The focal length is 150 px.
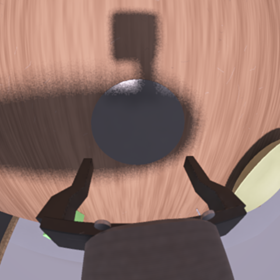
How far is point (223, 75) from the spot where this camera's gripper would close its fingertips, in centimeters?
13.6

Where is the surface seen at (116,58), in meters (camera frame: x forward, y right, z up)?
(0.125, -0.021, 0.078)

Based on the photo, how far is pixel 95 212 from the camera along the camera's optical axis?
0.810 ft

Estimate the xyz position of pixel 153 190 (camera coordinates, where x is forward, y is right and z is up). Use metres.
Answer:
(0.221, 0.022, -0.079)

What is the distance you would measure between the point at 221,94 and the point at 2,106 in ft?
0.913

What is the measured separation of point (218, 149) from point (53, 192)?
27.5cm

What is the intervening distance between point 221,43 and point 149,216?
30.0 centimetres

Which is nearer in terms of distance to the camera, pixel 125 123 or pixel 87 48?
pixel 87 48

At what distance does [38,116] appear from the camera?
0.146m

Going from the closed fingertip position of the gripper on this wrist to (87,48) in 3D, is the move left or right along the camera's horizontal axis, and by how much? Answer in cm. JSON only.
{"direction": "left", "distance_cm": 4.9}

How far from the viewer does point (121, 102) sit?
14.5cm

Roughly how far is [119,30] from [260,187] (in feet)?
1.262

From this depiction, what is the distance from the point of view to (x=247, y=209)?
241 millimetres

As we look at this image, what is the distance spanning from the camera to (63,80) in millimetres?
129

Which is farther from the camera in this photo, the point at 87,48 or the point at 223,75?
the point at 223,75

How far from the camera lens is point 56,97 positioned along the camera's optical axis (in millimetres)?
138

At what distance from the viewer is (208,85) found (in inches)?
5.68

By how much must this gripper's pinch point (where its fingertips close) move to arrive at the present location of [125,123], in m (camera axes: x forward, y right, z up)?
(0.062, -0.016, 0.033)

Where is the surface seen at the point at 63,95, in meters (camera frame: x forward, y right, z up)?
(0.138, -0.081, 0.048)

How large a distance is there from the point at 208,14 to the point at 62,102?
186mm

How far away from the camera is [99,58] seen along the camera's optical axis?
12.3cm

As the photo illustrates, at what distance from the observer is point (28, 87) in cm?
12.7

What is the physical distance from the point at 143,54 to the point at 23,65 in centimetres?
13.3
